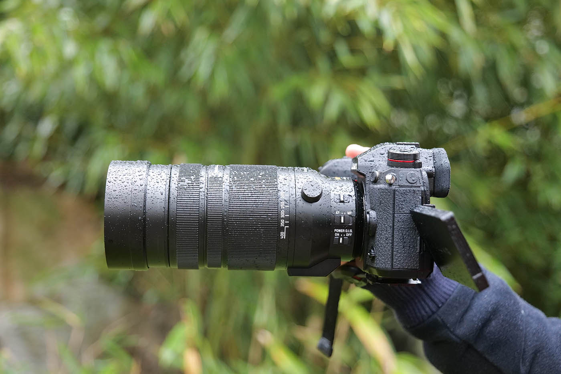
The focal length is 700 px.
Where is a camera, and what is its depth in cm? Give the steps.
Position in the image: (291, 221)
Opposite edges: (106, 212), (457, 226)
Span in the image = √((457 - 106)² + (226 - 212)²) = 351 px
Physical span ≈ 27.0 cm
Distance = focal length × physical span / span in the image = 700 × 27.0 / 351 = 53.8 cm
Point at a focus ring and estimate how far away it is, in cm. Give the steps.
Position in the image: (188, 216)
Opposite edges: (186, 268), (189, 163)
Span in the image = √((189 - 186)² + (268 - 163)²) = 105 px
Physical span ≈ 8.0 cm
Distance = focal length × physical span / span in the image = 700 × 8.0 / 105 = 53.3 cm
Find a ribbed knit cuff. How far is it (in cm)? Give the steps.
Position in the image: (416, 297)
Opposite edges: (364, 288), (455, 288)
Span in the image = 455 - 364 = 91 px
Physical span ≈ 7.3 cm
Distance = focal length × physical span / span in the image = 700 × 7.3 / 91 = 56.2 cm
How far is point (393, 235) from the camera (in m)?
0.53
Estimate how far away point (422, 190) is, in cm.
52.7
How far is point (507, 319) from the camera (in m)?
0.53
